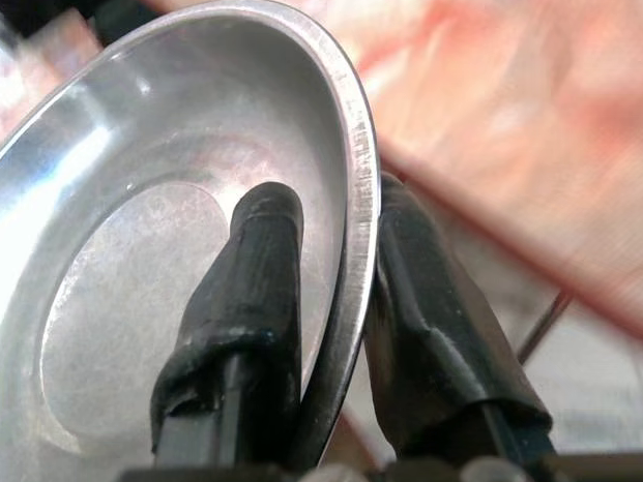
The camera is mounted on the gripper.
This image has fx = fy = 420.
* **the point at column 108, row 247 z distance from camera:** 164 millimetres.
* **est. distance the point at column 600, row 194 to the plate at column 123, row 244:** 169 millimetres.
* **depth reading for the plate at column 123, row 244:** 160 millimetres.
* **depth diff the point at column 52, row 296 - the point at column 215, row 23:** 33 millimetres.
* **the point at column 285, row 198 z distance from camera:** 82 millimetres.
* **the point at column 291, row 42 distance from viewpoint:** 112 millimetres.
